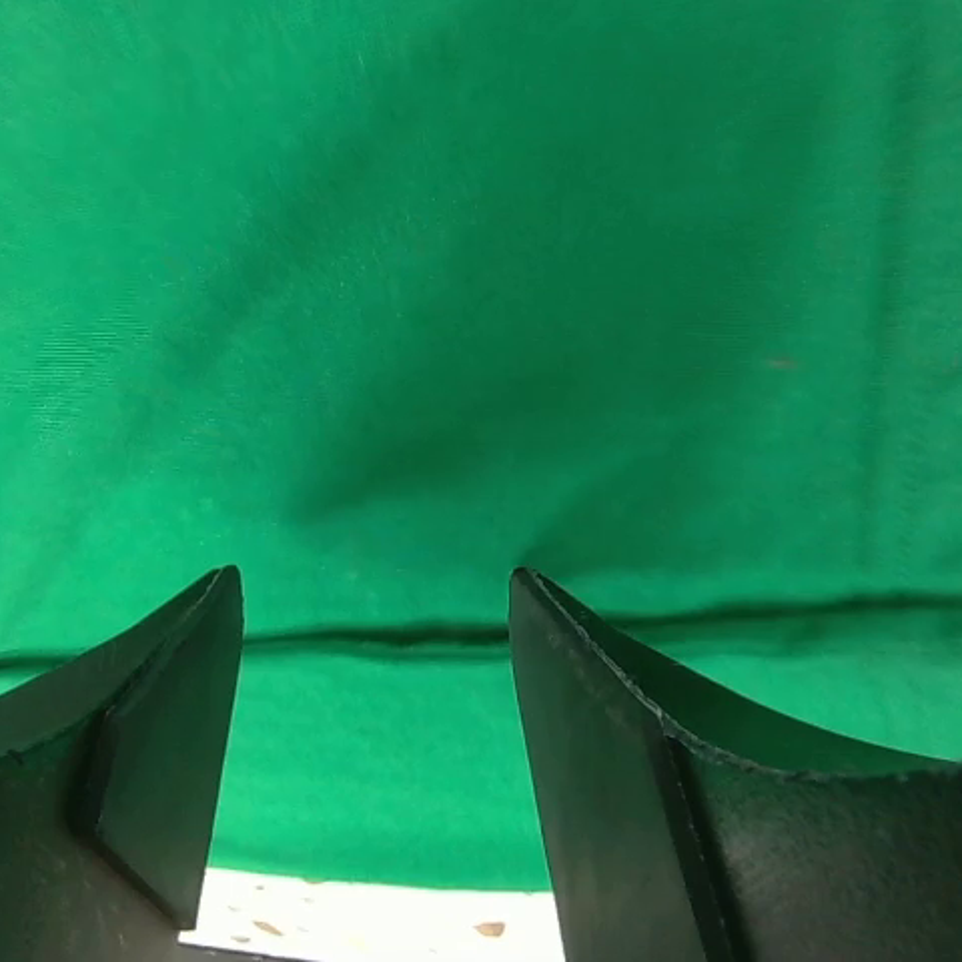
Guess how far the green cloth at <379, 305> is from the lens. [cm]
12.4 centimetres
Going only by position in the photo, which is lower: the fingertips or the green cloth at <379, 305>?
the fingertips
